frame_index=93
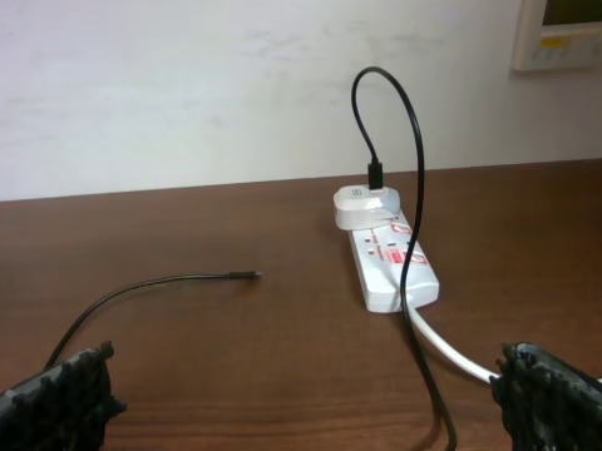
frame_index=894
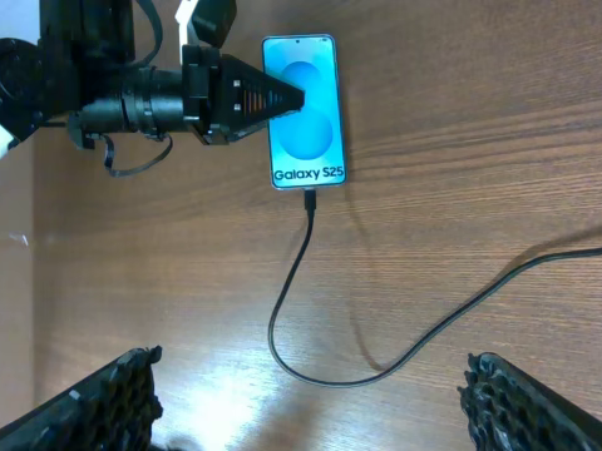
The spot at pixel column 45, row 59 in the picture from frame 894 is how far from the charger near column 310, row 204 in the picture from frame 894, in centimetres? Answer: about 24.5 cm
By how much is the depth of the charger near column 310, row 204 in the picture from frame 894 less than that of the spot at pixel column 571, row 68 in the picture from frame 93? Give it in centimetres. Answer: 15.0 cm
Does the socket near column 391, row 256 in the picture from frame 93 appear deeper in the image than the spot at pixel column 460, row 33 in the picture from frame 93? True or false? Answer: false
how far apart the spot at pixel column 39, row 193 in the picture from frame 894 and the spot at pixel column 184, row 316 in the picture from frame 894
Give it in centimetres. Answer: about 54.5 cm
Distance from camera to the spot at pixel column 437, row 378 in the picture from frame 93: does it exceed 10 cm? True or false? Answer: true
